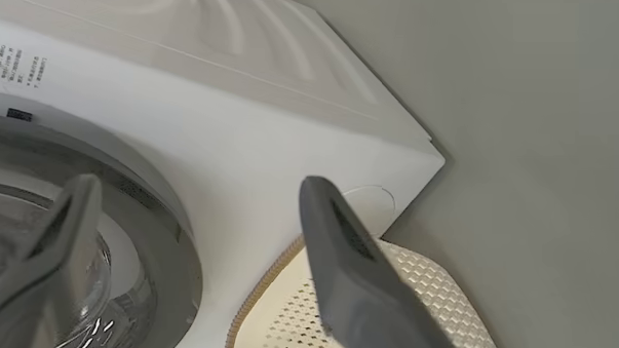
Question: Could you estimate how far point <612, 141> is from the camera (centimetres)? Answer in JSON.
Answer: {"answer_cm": 47.2}

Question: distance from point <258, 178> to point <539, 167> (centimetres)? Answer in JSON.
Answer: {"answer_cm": 25.5}

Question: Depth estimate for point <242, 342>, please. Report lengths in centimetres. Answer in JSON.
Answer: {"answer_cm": 65.6}

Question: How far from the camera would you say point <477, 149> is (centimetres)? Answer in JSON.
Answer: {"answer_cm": 57.8}

